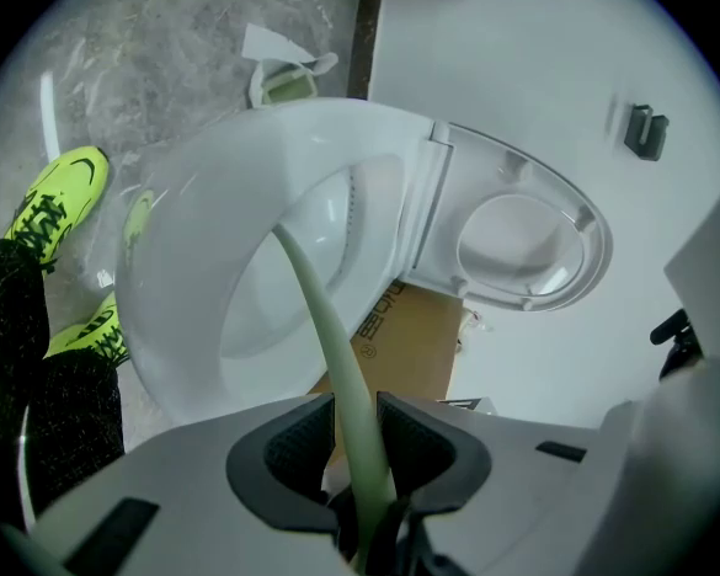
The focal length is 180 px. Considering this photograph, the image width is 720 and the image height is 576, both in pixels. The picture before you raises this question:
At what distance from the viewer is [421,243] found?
1.519ft

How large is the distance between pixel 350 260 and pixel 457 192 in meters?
0.29

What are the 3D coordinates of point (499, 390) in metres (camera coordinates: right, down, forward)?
(0.847, 0.609, 0.874)

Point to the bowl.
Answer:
(198,289)

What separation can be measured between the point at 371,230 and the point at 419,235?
12.5 centimetres

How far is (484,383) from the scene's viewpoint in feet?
2.91

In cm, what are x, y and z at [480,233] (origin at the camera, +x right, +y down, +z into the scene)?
(31.1, -14.5, 42.7)

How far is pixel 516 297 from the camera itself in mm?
426

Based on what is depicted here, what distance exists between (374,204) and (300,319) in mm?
274

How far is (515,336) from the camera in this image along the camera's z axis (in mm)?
724

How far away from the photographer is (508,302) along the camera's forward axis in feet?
1.49

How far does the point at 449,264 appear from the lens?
0.46 m

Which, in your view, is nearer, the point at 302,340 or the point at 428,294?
the point at 302,340

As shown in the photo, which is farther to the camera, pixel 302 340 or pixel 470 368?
pixel 470 368

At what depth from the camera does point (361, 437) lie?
0.243 ft

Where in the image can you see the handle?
(334,351)

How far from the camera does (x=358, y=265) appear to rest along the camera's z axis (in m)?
0.43

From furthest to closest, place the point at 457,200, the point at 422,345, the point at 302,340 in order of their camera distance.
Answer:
the point at 422,345
the point at 457,200
the point at 302,340

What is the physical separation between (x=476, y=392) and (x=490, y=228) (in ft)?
3.23
